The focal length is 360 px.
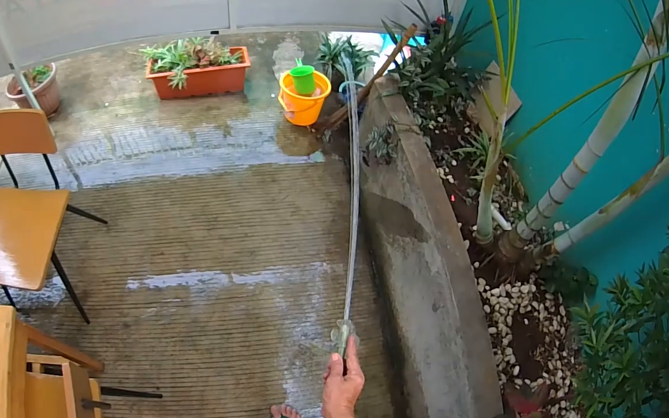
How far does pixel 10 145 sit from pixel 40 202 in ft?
0.889

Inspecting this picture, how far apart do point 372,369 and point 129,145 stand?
5.926 ft

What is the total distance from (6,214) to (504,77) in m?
1.795

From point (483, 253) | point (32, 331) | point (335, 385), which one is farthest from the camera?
point (483, 253)

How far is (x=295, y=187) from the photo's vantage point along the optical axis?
1.912 meters

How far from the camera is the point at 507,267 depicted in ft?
3.980

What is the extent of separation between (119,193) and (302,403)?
4.456ft

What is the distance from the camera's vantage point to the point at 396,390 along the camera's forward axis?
1.398 meters

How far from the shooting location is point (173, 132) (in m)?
1.940

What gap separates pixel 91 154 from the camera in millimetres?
1796

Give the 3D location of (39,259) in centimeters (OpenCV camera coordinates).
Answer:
(-100.9, 17.8, 93.5)

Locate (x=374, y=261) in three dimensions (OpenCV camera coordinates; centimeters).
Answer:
(19.5, 24.5, 169.0)

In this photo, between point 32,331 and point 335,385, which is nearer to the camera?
point 335,385

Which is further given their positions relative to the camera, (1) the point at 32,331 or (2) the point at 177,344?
(2) the point at 177,344

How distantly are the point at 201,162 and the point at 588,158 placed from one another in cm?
182.3

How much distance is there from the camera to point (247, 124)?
2.107 metres

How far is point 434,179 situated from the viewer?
132.2 centimetres

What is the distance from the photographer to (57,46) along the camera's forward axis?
1343 mm

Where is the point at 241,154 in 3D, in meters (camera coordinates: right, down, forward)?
(-0.517, -0.308, 1.975)

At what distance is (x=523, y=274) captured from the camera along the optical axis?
1269mm

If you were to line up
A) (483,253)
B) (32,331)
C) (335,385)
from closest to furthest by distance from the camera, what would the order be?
(335,385), (32,331), (483,253)

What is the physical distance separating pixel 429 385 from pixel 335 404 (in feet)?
2.529
